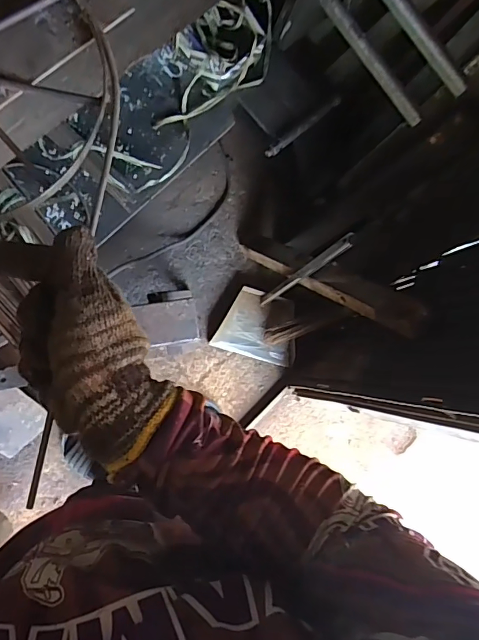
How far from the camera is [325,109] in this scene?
39.05 inches

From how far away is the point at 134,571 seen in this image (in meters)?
0.29

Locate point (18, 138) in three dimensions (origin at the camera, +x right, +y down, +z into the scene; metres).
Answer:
(-0.229, -0.187, 0.464)

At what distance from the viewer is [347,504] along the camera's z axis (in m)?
0.31

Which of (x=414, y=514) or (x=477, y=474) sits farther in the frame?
(x=414, y=514)

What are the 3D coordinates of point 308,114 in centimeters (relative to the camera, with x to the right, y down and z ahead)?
(14.0, -42.3, 99.0)

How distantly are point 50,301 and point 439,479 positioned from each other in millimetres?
1283

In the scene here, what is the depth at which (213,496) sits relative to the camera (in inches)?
11.80

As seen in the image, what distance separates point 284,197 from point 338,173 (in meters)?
0.16

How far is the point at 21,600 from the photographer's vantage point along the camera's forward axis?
27.0cm

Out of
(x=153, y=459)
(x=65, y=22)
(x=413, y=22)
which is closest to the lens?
(x=153, y=459)

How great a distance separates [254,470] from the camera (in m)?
0.31

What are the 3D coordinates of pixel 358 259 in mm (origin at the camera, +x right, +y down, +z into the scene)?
(276, -139, 1105)

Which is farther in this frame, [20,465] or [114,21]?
[20,465]

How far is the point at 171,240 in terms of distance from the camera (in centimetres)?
129.5

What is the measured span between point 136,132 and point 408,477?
120.3cm

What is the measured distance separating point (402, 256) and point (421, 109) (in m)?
0.29

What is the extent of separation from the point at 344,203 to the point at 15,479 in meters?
1.10

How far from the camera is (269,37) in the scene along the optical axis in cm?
97.4

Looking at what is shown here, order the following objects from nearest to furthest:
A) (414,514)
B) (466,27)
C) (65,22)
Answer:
(65,22) → (466,27) → (414,514)

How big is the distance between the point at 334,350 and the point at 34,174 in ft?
2.64

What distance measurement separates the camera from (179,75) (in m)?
0.95

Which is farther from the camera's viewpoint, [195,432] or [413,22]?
[413,22]
